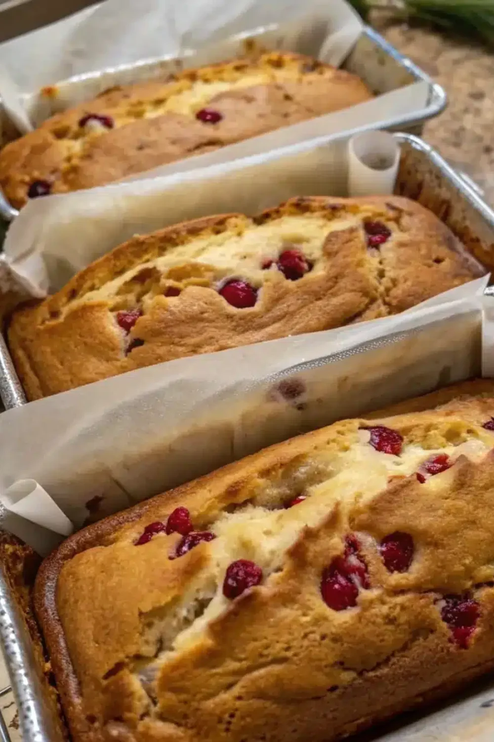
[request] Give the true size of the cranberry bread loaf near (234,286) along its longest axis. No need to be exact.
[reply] roughly 0.19 metres
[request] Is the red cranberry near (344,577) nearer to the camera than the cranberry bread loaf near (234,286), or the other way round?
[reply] the red cranberry
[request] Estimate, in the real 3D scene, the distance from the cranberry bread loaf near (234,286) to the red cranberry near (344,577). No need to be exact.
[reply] roughly 0.14 metres
